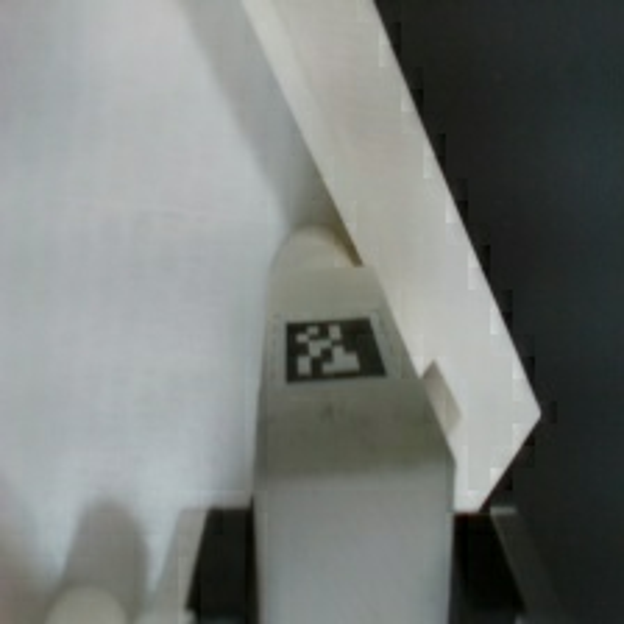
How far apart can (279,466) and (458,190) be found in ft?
0.383

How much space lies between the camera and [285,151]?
0.490 ft

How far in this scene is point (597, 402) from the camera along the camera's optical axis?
0.596 ft

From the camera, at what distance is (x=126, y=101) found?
0.142m

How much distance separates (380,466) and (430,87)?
0.108 metres

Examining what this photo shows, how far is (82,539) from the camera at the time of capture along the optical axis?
0.543 feet

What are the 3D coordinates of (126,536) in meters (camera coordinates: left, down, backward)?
(0.072, 0.049, -0.167)

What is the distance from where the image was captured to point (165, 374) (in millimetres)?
158

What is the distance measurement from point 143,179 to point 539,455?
0.540ft

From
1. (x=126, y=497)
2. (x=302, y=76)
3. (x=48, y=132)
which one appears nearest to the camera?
(x=302, y=76)

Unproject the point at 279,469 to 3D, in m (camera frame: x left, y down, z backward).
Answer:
(0.005, 0.013, -0.064)

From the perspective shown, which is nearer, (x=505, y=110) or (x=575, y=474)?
(x=505, y=110)

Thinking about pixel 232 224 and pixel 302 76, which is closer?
pixel 302 76

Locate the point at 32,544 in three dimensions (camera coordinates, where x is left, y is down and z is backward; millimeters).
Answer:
(106, 50, -164)

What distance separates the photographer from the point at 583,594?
19.8 cm

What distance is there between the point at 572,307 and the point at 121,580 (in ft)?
0.607

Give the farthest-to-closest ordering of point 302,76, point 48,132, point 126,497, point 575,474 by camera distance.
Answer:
point 575,474
point 126,497
point 48,132
point 302,76

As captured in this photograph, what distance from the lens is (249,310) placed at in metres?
0.157

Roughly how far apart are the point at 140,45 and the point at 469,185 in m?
0.115

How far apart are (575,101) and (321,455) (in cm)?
14.2

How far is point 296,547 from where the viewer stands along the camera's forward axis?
0.066m

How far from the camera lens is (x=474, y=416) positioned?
145 mm
